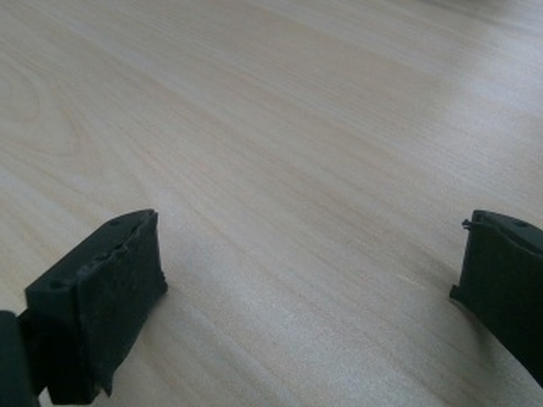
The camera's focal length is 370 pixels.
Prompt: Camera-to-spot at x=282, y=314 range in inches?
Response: 3.8 in

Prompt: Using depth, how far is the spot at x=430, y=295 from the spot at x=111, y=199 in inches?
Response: 4.0 in

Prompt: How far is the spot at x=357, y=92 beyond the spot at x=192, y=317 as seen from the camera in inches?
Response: 2.3 in

